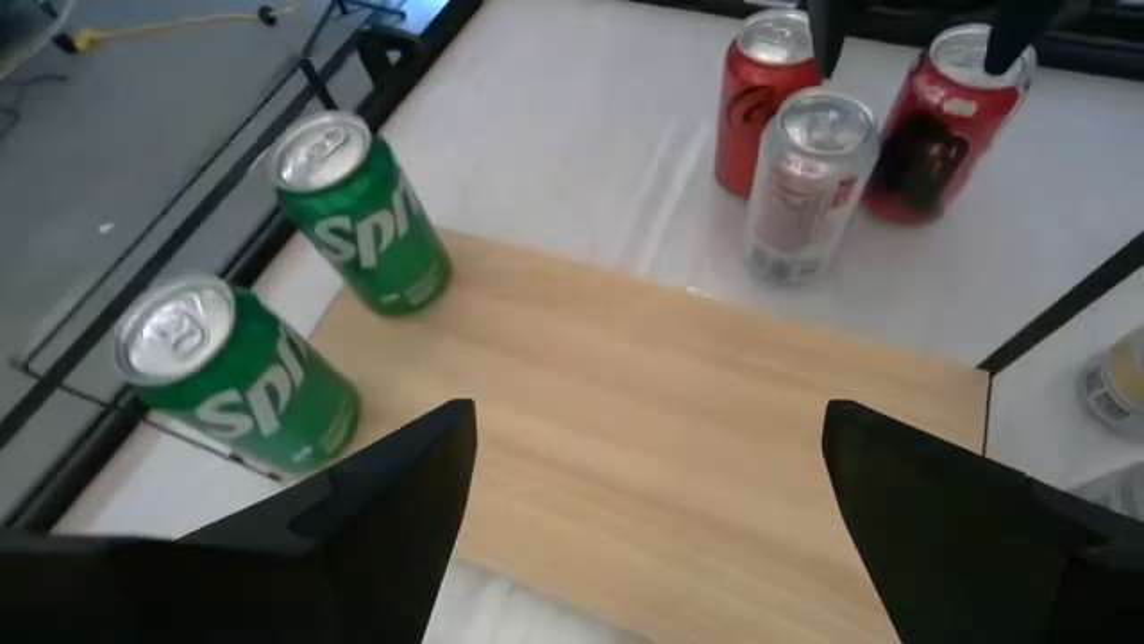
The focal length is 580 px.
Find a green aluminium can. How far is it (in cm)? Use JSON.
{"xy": [220, 365], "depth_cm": 24.8}
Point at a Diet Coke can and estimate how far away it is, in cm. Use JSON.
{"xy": [819, 140], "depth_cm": 33.5}
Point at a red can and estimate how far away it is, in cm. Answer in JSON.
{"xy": [955, 106], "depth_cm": 34.7}
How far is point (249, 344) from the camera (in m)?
0.256
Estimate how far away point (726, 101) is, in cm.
40.1
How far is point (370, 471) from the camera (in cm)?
7.5
